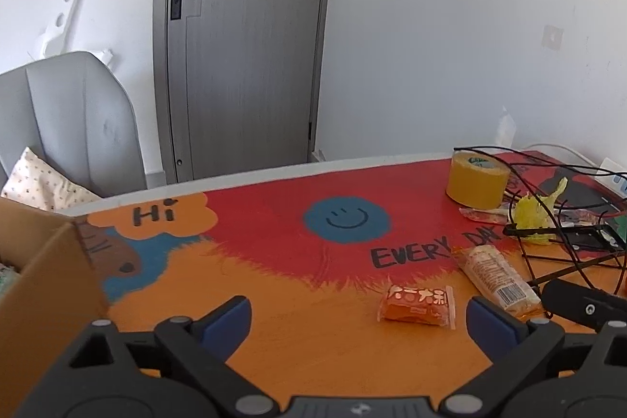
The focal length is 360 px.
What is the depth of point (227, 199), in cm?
40.3
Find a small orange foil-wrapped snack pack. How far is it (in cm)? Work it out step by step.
Location: (432, 306)
Endpoints: (416, 322), (420, 287)
Size in the image = √((420 − 416)² + (322 − 287)²) = 35 px
Physical size ≈ 2.8 cm
Depth = focal length × physical size ÷ size in the image = 360 × 2.8 ÷ 35 = 28.8 cm
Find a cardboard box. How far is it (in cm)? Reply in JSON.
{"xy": [56, 296], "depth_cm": 15.3}
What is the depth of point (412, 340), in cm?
26.3
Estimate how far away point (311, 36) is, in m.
1.715
